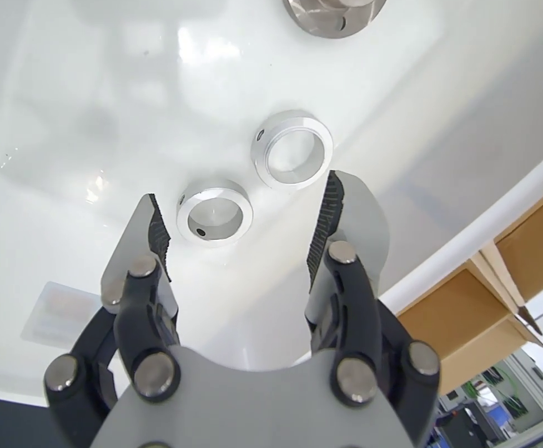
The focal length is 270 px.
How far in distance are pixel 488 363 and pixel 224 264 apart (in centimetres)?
51.8

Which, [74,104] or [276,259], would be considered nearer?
[74,104]

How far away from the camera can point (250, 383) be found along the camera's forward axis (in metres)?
0.06

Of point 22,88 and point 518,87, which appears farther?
point 518,87

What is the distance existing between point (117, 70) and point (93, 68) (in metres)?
0.01

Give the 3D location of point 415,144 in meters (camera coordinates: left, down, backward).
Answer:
(-0.105, -0.058, -0.191)

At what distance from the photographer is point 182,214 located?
0.17m

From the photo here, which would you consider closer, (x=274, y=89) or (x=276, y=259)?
(x=274, y=89)

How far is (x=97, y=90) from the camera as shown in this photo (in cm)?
11.9

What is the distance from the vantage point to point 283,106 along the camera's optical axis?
148 mm

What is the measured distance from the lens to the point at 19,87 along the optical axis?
0.359 feet

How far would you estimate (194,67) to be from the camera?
0.12 m

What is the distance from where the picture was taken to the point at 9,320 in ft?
0.68

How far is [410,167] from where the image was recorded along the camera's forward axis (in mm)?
203

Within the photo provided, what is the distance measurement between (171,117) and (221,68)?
0.04 metres

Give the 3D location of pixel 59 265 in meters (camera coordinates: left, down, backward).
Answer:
(0.150, 0.030, -0.183)

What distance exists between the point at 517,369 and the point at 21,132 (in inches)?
118.83

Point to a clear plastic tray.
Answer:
(55, 79)
